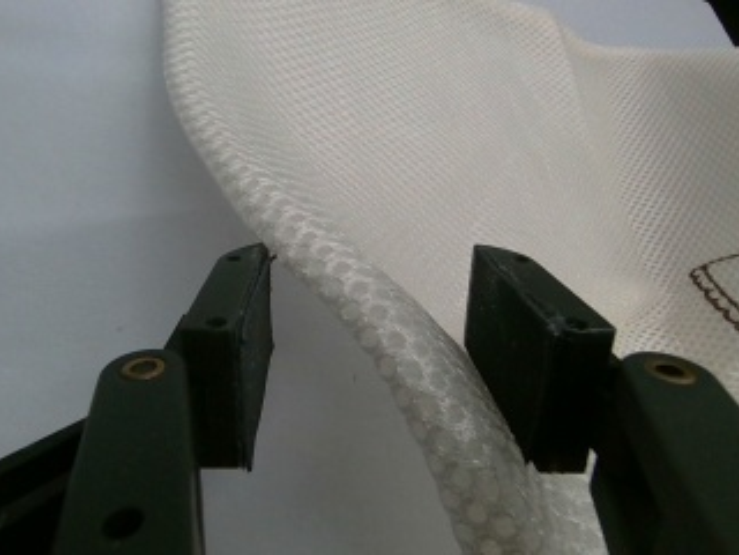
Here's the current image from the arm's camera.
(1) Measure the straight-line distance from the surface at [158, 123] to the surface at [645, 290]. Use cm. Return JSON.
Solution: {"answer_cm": 20.9}
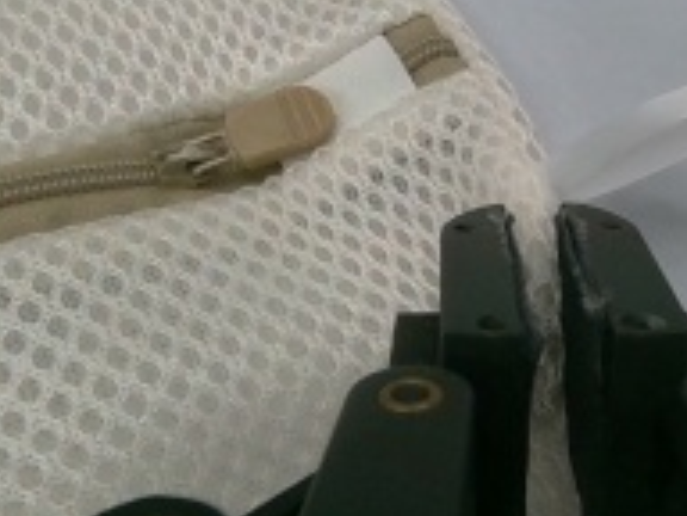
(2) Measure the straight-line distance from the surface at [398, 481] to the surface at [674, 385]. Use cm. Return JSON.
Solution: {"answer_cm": 2.9}
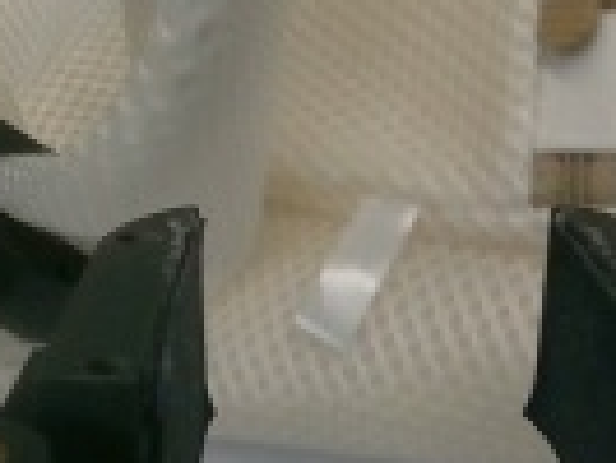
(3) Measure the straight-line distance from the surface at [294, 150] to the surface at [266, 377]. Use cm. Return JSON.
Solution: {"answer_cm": 4.6}
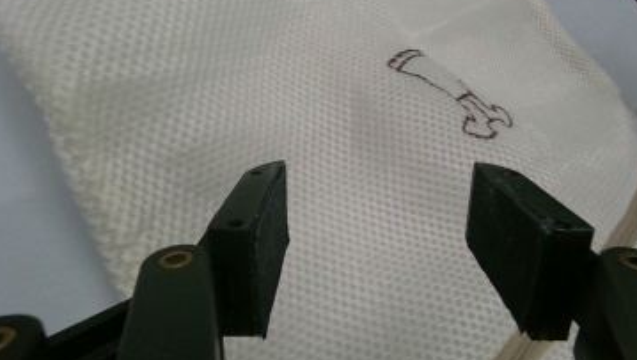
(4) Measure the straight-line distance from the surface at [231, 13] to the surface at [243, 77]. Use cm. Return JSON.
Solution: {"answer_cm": 3.7}
